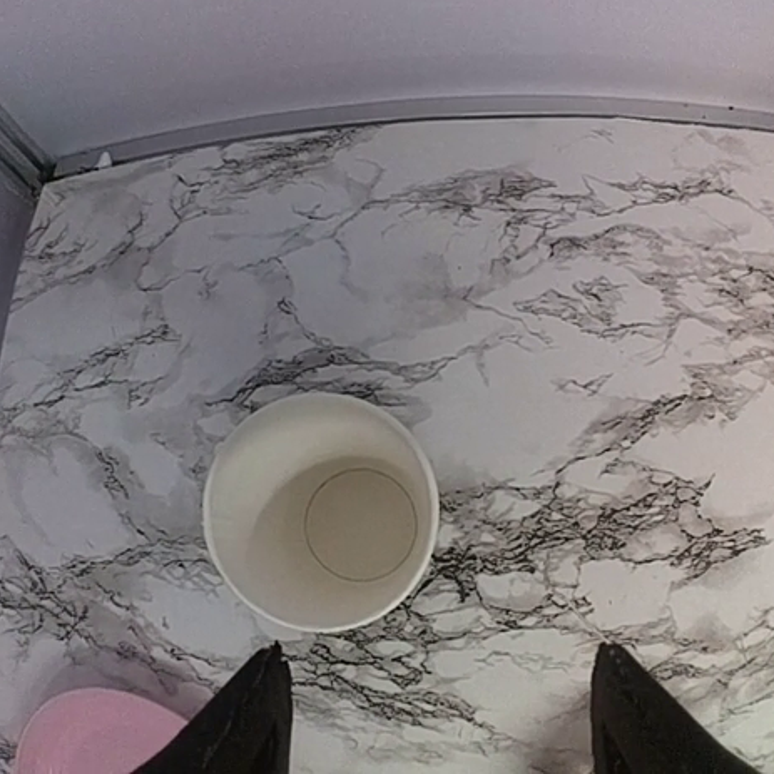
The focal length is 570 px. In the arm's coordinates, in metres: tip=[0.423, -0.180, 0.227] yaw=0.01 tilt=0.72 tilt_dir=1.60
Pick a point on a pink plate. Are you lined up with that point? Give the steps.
Pink plate: pixel (92, 731)
Going straight down, the gripper lands at: (449, 592)
Gap right in the picture ≈ -0.231 m
Gap up in the picture ≈ -0.111 m
Picture right, in the arm's axes = (cos(yaw), sin(yaw)) = (cos(0.01), sin(0.01)) = (1.000, 0.010)
Picture up, in the arm's axes = (-sin(yaw), cos(yaw)) = (-0.010, 1.000)
Move = gap right × picture right + gap up × picture up = -0.231 × (1.000, 0.010) + (-0.111) × (-0.010, 1.000) = (-0.230, -0.113) m
Target = tip + move = (0.423, -0.180) + (-0.230, -0.113) = (0.193, -0.293) m
Length of the move = √((-0.230)² + (-0.113)²) = 0.256 m
Lined up (within 0.02 m)? 0.256 ≥ 0.02, so no
